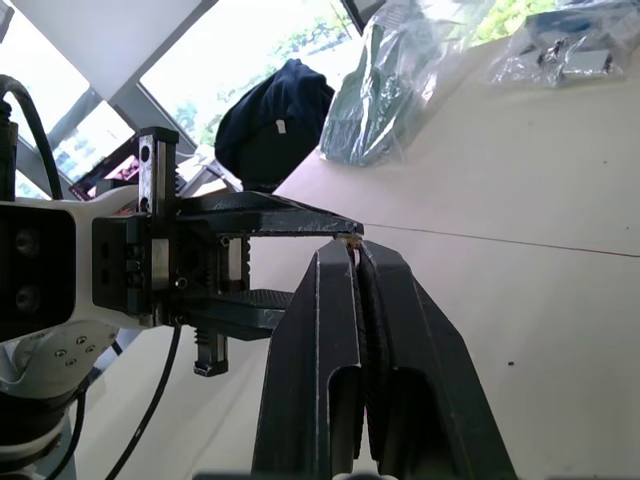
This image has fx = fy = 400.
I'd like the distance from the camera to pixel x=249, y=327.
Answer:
0.134 m.
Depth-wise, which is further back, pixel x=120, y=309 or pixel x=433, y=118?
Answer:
Pixel x=433, y=118.
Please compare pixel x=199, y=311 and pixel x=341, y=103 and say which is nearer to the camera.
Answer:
Pixel x=199, y=311.
